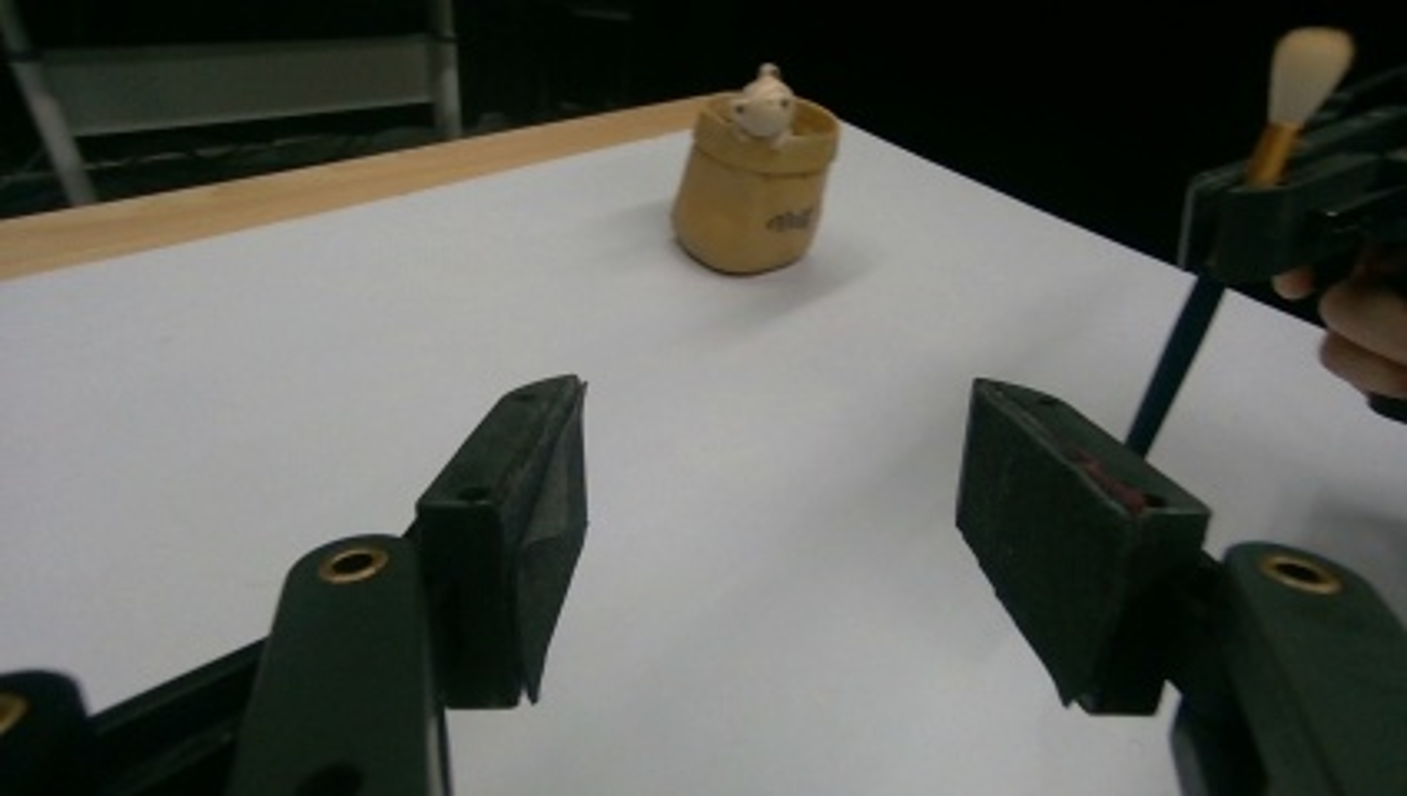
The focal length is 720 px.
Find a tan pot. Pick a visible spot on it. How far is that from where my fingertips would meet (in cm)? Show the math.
Where the fingertips would meet: at (769, 439), depth ≈ 11.2 cm
Tan pot: at (754, 184), depth ≈ 36.4 cm
Ahead = object depth - fingertip depth = 36.4 - 11.2 = 25.2 cm
Right of the fingertips ≈ 1.7 cm
Down from the fingertips ≈ -11.4 cm
Distance = √(ahead² + right² + down²) = √(25.2² + 1.7² + (-11.4)²) = 27.7 cm
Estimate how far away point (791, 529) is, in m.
0.27
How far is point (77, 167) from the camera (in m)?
1.31
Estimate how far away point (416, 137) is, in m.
1.84
